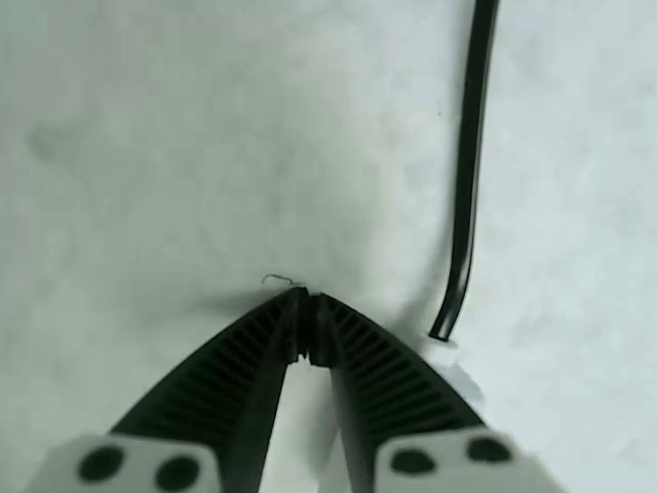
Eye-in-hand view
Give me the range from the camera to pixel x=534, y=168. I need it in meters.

Roughly 0.141 m

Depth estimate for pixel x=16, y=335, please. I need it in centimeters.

Roughly 13.7 cm

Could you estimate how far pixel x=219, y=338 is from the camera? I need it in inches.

Roughly 4.3 in

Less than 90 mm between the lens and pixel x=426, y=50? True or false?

False

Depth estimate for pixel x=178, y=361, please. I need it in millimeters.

Roughly 144 mm

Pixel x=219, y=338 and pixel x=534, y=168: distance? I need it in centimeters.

Roughly 10.2 cm

